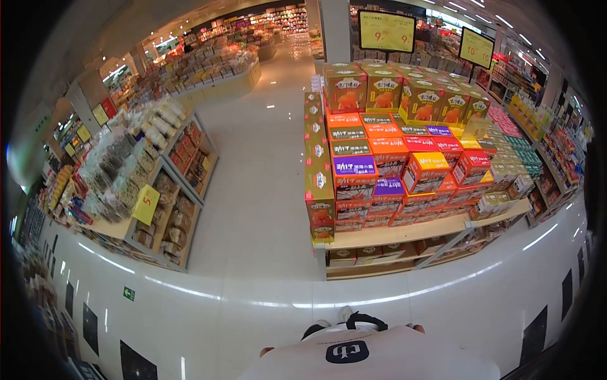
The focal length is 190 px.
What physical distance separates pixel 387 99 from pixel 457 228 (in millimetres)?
705

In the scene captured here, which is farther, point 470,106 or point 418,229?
point 418,229

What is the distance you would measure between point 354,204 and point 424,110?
421mm

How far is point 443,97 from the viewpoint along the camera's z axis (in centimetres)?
49.4

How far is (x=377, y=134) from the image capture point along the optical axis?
58.1 cm

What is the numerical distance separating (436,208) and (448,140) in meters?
0.286

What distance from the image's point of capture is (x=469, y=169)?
48.4 centimetres

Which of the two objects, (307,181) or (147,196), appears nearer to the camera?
(307,181)

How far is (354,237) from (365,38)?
915 mm

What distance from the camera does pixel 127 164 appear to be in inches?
41.04

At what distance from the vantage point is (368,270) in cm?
124.5

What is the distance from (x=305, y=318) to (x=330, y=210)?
1.165 metres

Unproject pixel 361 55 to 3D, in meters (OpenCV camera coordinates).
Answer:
(1.189, -2.706, 3.157)

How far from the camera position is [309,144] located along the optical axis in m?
0.680

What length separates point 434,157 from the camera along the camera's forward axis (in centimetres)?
49.6

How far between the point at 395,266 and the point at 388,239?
0.753 meters

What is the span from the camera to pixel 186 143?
170.4cm

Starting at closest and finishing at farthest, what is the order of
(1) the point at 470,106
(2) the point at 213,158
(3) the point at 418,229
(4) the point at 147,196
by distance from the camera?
(1) the point at 470,106 → (3) the point at 418,229 → (4) the point at 147,196 → (2) the point at 213,158

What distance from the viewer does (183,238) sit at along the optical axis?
1631mm

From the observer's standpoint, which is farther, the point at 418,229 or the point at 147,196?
the point at 147,196

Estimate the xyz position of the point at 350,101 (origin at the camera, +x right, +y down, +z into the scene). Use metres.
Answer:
(0.169, -0.309, 0.634)

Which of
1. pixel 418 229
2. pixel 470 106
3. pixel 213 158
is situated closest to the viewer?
pixel 470 106

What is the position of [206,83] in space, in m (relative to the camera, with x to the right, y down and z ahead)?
(-2.112, -2.263, 3.383)
